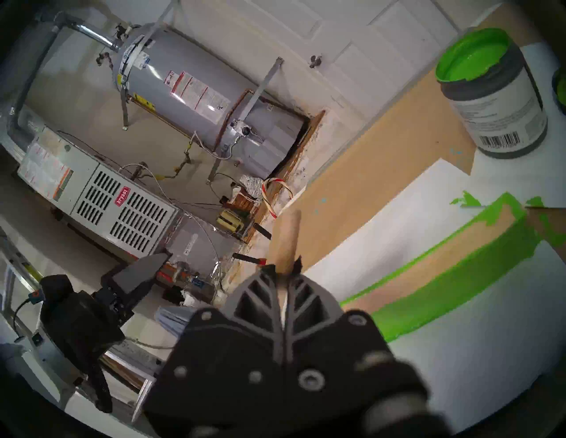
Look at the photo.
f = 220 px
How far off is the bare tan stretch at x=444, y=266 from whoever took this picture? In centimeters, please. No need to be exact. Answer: Its depth is about 10 centimeters.
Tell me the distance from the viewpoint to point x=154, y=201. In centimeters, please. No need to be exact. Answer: I'd say 118 centimeters.
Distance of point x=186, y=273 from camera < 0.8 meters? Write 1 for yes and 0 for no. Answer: 0
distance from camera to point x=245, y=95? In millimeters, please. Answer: Looks like 1433 millimeters.
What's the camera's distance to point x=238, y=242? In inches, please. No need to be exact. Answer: That's 60 inches.
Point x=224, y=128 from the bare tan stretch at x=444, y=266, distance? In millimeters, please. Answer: Straight line: 1586 millimeters.
